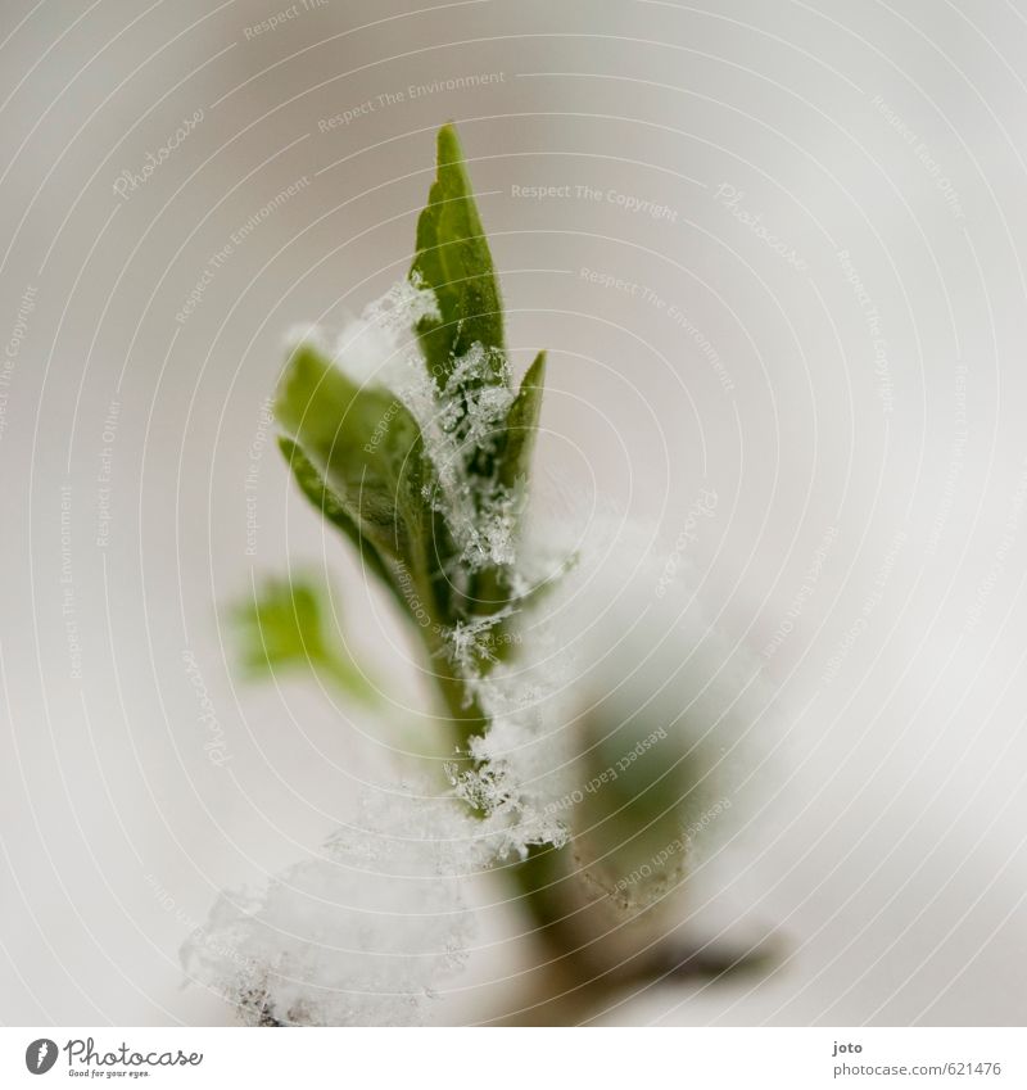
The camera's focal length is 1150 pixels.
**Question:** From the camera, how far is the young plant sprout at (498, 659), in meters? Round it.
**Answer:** Roughly 0.05 m.

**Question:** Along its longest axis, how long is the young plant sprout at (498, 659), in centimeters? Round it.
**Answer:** Roughly 4 cm.

